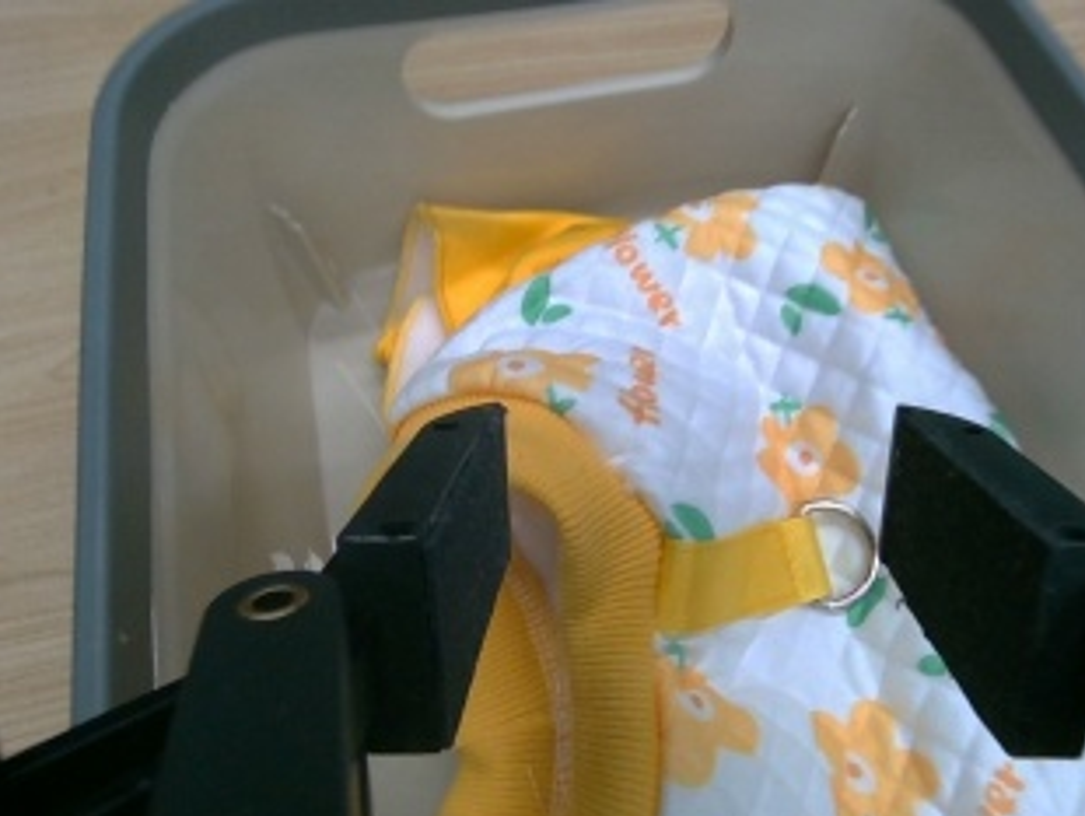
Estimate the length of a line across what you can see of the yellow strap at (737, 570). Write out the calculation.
Physical size ≈ 1.9 cm
Edge pixels: (731, 536), (746, 619)
Size in the image = √((746 - 731)² + (619 - 536)²) = 84 px
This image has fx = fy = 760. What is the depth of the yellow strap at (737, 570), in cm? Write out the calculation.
Distance from the camera = focal length · physical size / size in the image = 760 · 1.9 / 84 = 17.2 cm
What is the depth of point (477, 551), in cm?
8.9
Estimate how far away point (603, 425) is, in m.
0.151
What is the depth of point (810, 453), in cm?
18.7
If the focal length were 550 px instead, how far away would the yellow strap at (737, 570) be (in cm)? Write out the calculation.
Distance from the camera = focal length · physical size / size in the image = 550 · 1.9 / 84 = 12.4 cm
